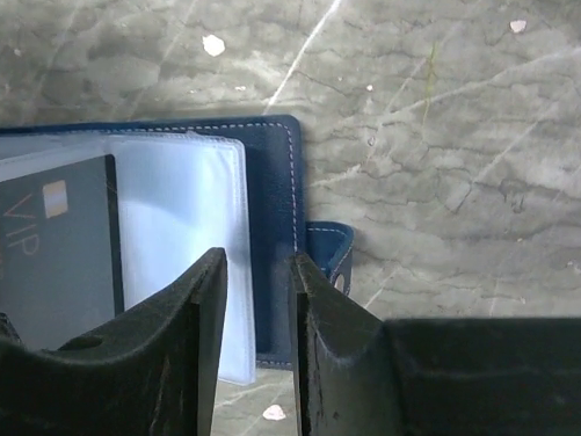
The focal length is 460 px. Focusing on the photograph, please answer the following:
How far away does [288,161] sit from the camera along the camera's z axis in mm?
162

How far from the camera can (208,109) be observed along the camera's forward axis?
6.41 inches

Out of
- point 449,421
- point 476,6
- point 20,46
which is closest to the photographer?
point 449,421

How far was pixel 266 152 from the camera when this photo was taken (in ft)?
0.529

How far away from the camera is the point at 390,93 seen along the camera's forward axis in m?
0.153

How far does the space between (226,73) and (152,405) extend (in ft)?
0.402

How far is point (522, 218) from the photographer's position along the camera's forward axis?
16.4 cm

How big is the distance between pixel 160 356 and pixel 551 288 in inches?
6.15

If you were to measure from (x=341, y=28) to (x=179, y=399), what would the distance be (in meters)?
0.122

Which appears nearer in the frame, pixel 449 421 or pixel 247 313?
pixel 449 421

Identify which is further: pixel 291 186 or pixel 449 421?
pixel 291 186

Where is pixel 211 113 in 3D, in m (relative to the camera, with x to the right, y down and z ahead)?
(-0.029, -0.038, 0.163)

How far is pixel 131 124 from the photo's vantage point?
0.167 meters

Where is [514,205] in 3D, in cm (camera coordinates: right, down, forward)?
(7.9, -0.4, 16.2)

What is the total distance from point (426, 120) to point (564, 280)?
79 millimetres

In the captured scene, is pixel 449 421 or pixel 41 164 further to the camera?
pixel 41 164

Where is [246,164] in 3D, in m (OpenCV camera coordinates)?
(-0.016, -0.019, 0.164)

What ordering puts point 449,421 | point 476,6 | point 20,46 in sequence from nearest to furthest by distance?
1. point 449,421
2. point 476,6
3. point 20,46

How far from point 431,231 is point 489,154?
0.110 ft

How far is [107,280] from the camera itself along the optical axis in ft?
0.590

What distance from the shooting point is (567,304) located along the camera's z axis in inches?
6.82

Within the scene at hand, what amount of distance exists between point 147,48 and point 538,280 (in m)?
0.165

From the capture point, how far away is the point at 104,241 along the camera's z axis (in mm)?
176
